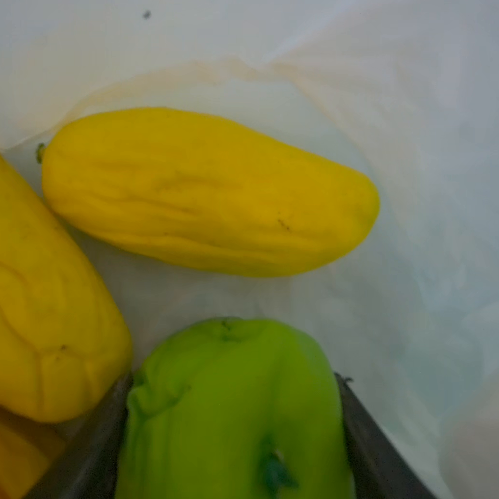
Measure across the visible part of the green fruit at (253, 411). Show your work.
Physical span ≈ 5.2 cm
Edges: (128, 411), (341, 411)
Span in pixels = 341 − 128 = 213 px
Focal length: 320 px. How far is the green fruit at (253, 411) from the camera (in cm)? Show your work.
Depth = focal length × physical span ÷ span in pixels = 320 × 5.2 ÷ 213 = 7.8 cm
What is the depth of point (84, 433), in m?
0.069
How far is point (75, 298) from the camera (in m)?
0.097
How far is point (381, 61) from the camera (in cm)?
17.2
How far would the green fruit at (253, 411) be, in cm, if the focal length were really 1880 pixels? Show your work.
Depth = focal length × physical span ÷ span in pixels = 1880 × 5.2 ÷ 213 = 45.9 cm
